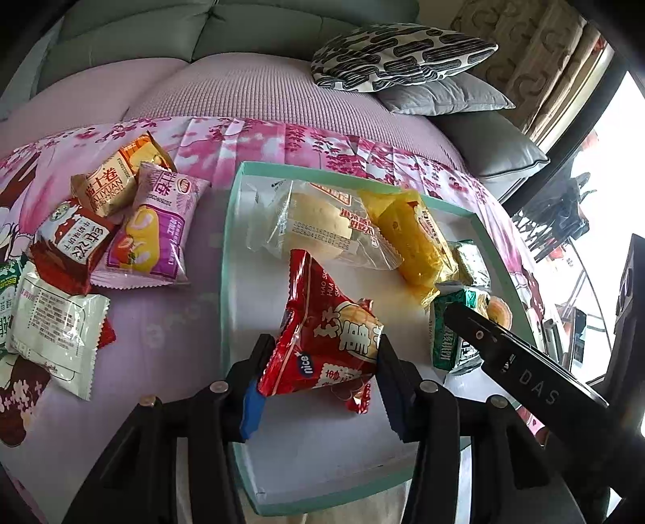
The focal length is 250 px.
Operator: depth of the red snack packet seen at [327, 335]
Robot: 10.3 centimeters
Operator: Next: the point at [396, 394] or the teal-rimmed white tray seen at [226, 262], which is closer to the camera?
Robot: The point at [396, 394]
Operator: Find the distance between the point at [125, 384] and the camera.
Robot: 9.9 centimeters
